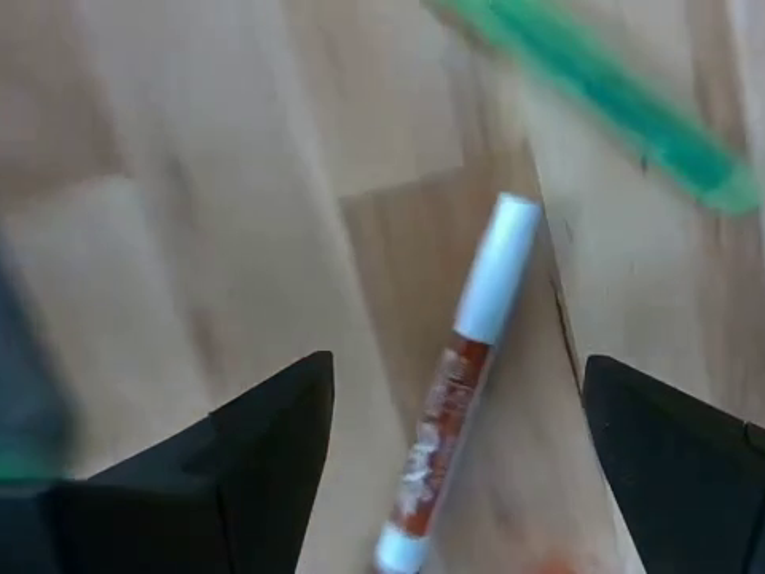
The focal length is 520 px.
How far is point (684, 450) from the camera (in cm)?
7.5
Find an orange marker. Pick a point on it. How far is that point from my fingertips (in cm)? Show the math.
Where the fingertips would meet: pixel (471, 383), depth ≈ 11.0 cm
Orange marker: pixel (506, 247), depth ≈ 11.0 cm
Forward = object depth - fingertip depth = 11.0 - 11.0 = 0.0 cm
Right of the fingertips ≈ 0.7 cm
Down from the fingertips ≈ -2.9 cm
Distance = sqrt(forward^2 + right^2 + down^2) = sqrt(0.0^2 + 0.7^2 + (-2.9)^2) = 3.0 cm
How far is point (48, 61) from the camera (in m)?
0.11
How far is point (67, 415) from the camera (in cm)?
12.7
